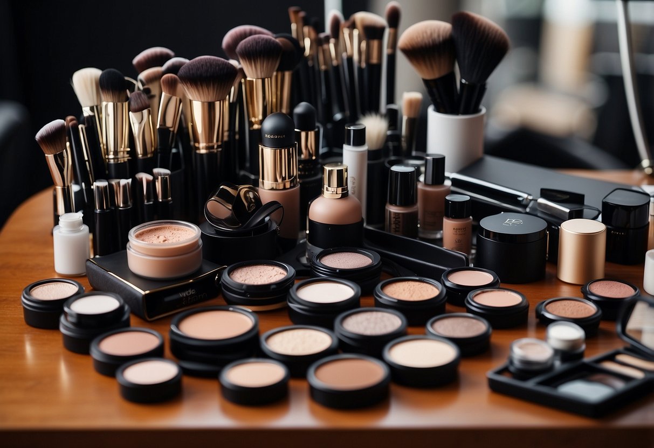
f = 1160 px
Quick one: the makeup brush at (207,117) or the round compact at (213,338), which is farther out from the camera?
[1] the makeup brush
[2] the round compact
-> 1
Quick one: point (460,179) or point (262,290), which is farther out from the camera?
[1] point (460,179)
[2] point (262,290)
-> 1
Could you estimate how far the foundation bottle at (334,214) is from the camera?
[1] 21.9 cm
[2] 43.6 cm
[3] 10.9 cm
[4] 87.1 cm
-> 4
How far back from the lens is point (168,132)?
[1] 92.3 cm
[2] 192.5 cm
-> 1
